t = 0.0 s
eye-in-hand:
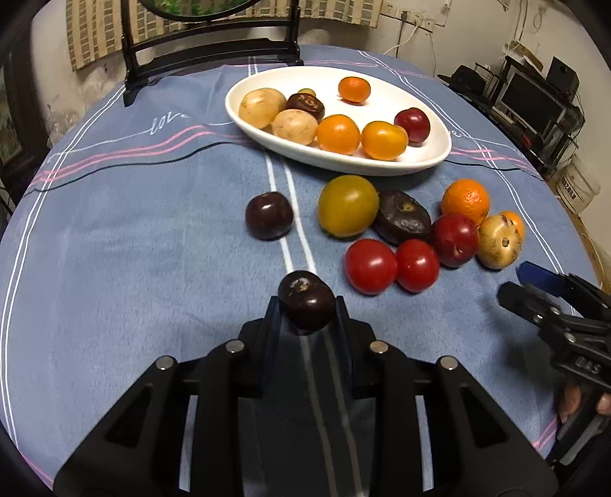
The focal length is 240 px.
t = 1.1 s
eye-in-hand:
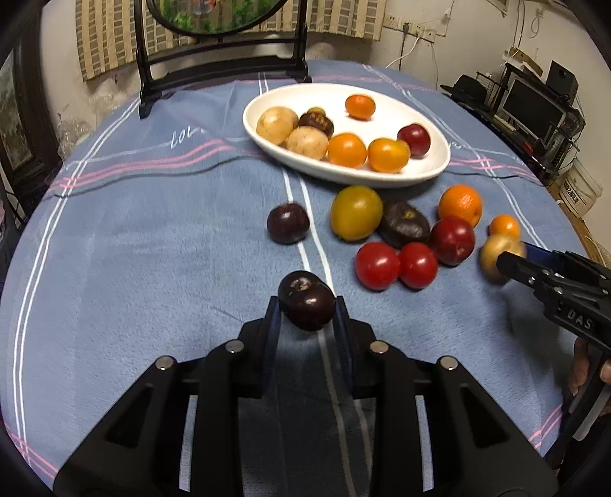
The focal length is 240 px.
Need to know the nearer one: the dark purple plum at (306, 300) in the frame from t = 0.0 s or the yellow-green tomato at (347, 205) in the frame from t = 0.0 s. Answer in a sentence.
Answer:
Looking at the dark purple plum at (306, 300) in the frame from t = 0.0 s and the yellow-green tomato at (347, 205) in the frame from t = 0.0 s, what sits nearer the lens is the dark purple plum.
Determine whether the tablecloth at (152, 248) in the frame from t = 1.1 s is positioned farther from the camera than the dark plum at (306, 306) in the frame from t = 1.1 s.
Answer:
Yes
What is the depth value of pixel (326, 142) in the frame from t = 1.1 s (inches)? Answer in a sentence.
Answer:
The distance from the camera to pixel (326, 142) in the frame from t = 1.1 s comes out to 8 inches.
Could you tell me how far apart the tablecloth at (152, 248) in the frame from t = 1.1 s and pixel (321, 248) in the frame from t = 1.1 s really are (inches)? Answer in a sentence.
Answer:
distance from the tablecloth at (152, 248) in the frame from t = 1.1 s to pixel (321, 248) in the frame from t = 1.1 s is roughly 5 inches
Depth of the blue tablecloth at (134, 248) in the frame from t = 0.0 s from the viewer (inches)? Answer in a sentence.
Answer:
The estimated depth of the blue tablecloth at (134, 248) in the frame from t = 0.0 s from the camera is 5 inches.
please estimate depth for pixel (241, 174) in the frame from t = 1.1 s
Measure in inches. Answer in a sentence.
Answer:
Along the camera's viewing axis, pixel (241, 174) in the frame from t = 1.1 s is 8 inches out.
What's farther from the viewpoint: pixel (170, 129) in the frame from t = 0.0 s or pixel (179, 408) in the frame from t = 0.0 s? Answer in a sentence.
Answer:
Checking pixel (170, 129) in the frame from t = 0.0 s against pixel (179, 408) in the frame from t = 0.0 s, the farther from the camera turns out to be pixel (170, 129) in the frame from t = 0.0 s.
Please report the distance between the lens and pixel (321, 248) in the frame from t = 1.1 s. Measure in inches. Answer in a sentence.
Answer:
The distance between the lens and pixel (321, 248) in the frame from t = 1.1 s is 7 inches.
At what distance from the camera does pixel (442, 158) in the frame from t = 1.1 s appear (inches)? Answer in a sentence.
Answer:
Looking through the camera, pixel (442, 158) in the frame from t = 1.1 s is about 9 inches away.
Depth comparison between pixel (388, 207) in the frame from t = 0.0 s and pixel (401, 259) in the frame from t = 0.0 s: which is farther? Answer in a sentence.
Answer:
Of the two, pixel (388, 207) in the frame from t = 0.0 s and pixel (401, 259) in the frame from t = 0.0 s, the farther is pixel (388, 207) in the frame from t = 0.0 s.
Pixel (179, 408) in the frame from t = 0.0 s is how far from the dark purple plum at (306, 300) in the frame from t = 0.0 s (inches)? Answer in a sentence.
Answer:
Taking depth into account, the dark purple plum at (306, 300) in the frame from t = 0.0 s and pixel (179, 408) in the frame from t = 0.0 s are 3 inches apart.
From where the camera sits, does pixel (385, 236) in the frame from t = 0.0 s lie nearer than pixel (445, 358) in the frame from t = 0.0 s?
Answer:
No
